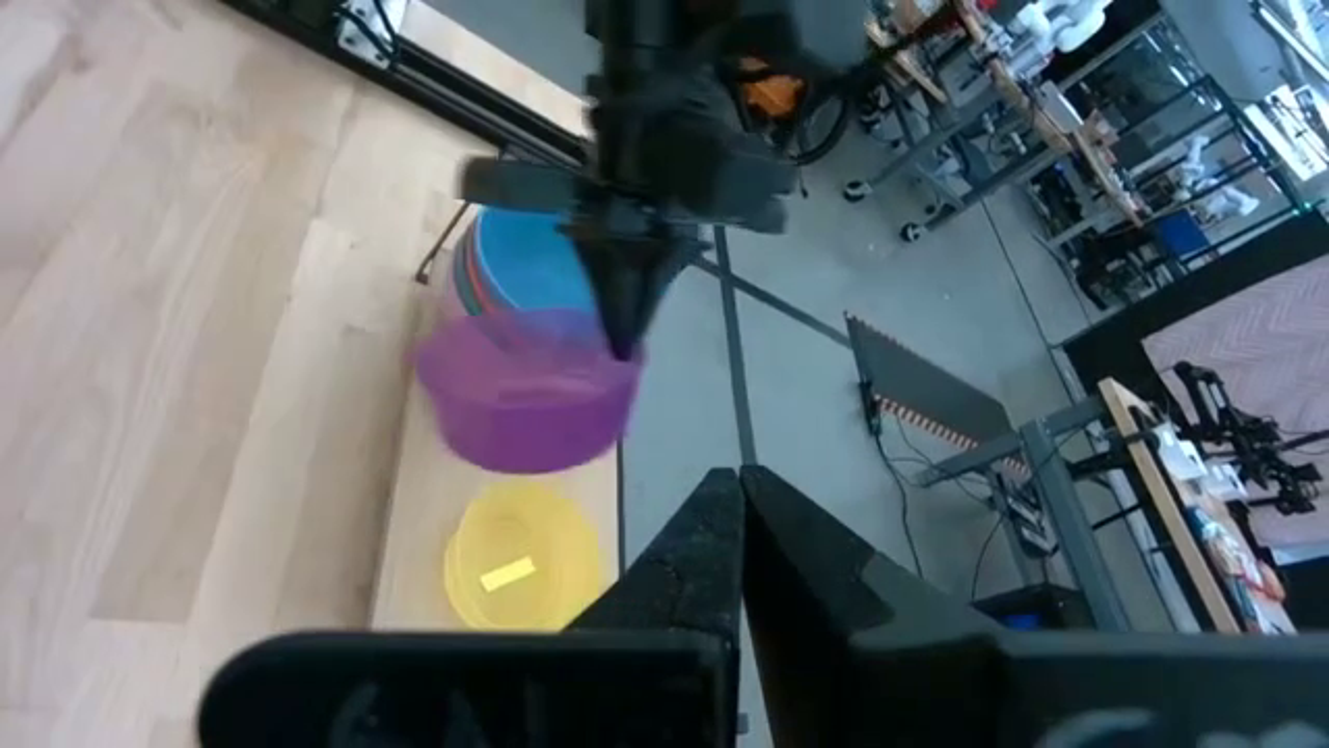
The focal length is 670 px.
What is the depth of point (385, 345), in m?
0.57
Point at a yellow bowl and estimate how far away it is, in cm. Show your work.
Pixel: (524, 572)
Opposite edges: (445, 555), (599, 555)
Span in the image = 599 - 445 = 154 px
Physical span ~ 11.3 cm
Distance from the camera = focal length * physical span / span in the image = 670 * 11.3 / 154 = 49.2 cm
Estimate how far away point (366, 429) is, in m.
0.53
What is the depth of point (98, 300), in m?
0.45
